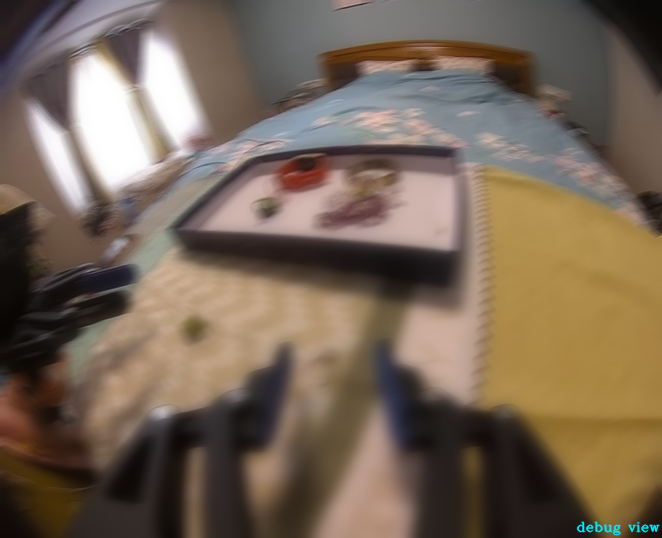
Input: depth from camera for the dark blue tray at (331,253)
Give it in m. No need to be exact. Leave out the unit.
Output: 0.18
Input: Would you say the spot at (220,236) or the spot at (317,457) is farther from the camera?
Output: spot at (220,236)
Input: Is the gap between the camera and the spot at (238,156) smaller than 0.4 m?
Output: no
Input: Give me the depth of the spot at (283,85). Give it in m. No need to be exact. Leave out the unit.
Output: 2.05
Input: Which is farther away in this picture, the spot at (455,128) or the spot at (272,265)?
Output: spot at (455,128)
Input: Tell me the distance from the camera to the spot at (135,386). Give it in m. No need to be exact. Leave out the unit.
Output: 0.15
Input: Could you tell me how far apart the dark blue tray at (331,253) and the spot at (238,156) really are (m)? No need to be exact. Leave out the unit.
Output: 0.93
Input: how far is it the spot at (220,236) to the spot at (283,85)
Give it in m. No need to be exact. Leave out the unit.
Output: 2.82
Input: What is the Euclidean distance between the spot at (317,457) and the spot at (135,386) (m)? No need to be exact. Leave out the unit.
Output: 0.16
